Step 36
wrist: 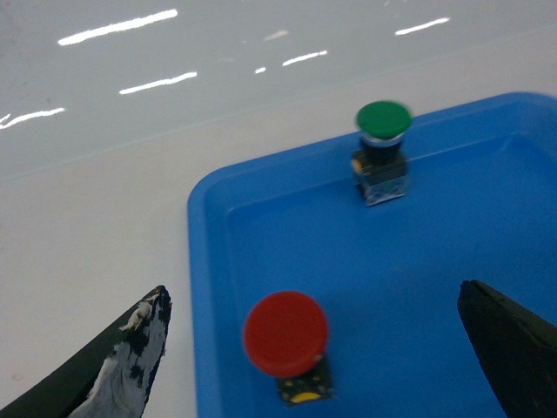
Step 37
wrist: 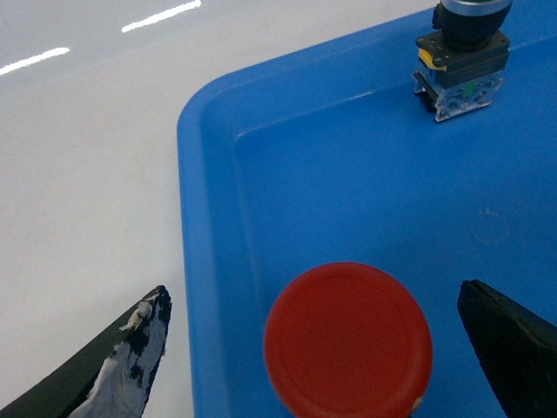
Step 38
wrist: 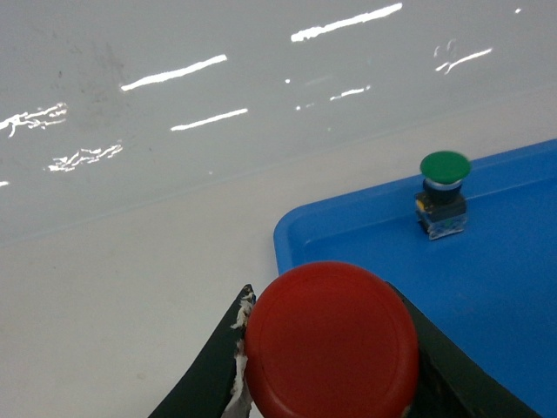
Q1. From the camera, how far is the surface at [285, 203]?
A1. About 41.2 centimetres.

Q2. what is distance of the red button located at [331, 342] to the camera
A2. Its depth is about 7.2 centimetres.

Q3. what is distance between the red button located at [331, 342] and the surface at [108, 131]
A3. 47.4 centimetres

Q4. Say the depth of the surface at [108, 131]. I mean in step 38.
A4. 45.6 centimetres from the camera.

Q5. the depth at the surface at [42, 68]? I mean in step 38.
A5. About 42.5 centimetres.

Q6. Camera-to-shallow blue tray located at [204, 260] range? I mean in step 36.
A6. Estimated at 26.0 centimetres.

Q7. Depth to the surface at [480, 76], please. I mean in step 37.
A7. Somewhere near 17.5 centimetres.

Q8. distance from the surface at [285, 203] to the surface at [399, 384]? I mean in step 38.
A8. About 35.1 centimetres.

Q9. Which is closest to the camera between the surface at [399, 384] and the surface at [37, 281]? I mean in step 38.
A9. The surface at [399, 384] is nearer.

